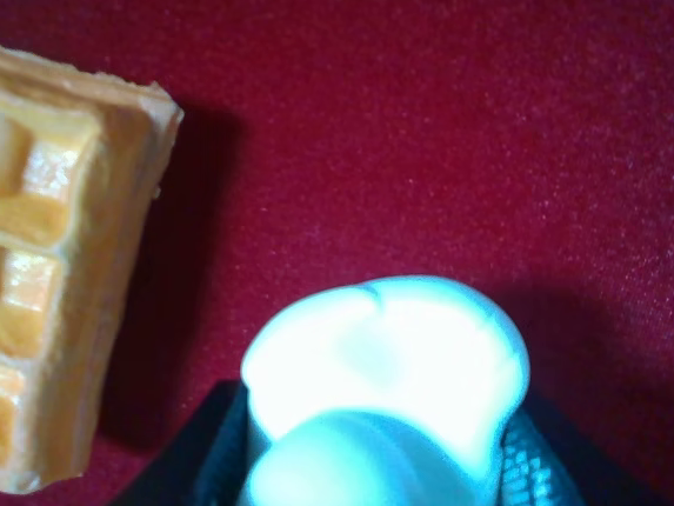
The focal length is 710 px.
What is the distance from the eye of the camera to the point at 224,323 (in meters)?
0.165

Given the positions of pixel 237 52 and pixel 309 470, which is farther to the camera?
pixel 237 52

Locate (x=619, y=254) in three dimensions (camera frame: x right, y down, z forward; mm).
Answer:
(61, 0, 154)

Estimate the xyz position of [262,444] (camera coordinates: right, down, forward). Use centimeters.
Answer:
(-1.0, 2.7, 10.0)

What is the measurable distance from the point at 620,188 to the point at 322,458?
0.100 metres

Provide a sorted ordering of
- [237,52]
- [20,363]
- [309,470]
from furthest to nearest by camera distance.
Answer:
[237,52] → [20,363] → [309,470]

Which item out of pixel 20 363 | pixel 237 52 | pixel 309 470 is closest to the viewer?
pixel 309 470

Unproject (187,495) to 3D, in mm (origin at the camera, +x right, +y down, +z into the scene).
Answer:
(-15, 25, 74)

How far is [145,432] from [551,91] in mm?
121

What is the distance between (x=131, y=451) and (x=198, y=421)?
0.090 metres

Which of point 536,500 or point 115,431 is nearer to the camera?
point 536,500

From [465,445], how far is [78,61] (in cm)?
12.0

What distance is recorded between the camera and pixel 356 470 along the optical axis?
8.3cm

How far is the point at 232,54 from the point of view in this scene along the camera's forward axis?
155mm

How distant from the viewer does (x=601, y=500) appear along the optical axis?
0.073 m

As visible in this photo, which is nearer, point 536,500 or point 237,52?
point 536,500

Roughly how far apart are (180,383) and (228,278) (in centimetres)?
2.8

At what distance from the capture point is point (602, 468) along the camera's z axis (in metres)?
0.079

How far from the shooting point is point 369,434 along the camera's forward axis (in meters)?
0.089

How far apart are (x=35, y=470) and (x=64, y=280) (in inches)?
1.52

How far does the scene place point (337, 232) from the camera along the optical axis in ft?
0.523

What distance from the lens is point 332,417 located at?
0.302ft

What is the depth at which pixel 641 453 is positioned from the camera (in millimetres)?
161
